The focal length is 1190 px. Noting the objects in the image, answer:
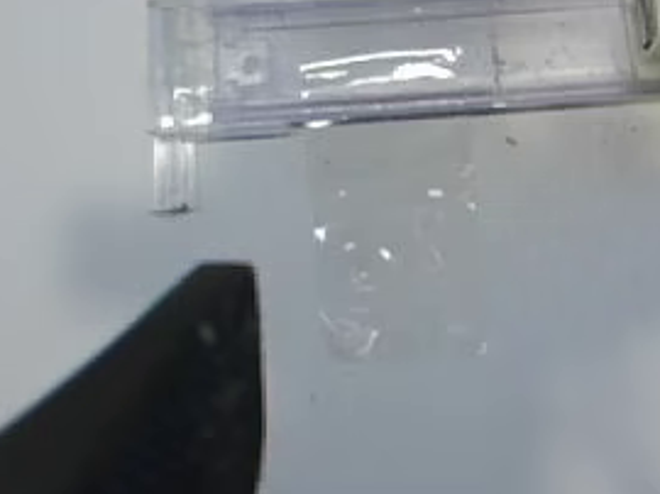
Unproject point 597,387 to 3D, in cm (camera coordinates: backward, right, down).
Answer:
(-32.1, 7.1, 3.7)

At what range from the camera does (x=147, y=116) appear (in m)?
0.341

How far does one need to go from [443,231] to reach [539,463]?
0.215 feet

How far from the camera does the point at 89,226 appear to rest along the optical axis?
1.116 ft

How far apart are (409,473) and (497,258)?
2.36 inches

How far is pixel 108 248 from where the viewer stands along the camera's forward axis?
339mm

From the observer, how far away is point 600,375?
1.054 ft

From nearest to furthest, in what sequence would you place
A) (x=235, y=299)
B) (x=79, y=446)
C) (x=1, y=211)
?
(x=79, y=446) < (x=235, y=299) < (x=1, y=211)

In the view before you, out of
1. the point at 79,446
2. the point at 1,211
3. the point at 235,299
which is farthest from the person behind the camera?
the point at 1,211

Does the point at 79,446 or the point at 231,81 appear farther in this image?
the point at 231,81

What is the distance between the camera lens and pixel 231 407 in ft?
0.371

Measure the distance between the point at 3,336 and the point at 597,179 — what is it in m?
0.164

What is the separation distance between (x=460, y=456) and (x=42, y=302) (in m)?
0.119

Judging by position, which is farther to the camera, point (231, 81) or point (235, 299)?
point (231, 81)

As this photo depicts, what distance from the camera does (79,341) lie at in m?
0.338

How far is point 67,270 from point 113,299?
0.015 meters

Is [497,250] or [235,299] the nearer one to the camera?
[235,299]

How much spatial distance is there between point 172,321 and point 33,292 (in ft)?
0.796

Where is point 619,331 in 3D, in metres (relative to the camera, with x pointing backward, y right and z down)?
(-0.321, 0.077, 0.023)

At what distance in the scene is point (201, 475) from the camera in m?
0.105

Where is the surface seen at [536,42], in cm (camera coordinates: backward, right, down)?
(-32.9, 5.7, -5.7)

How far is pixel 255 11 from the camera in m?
0.340

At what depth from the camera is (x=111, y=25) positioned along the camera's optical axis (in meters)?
0.344
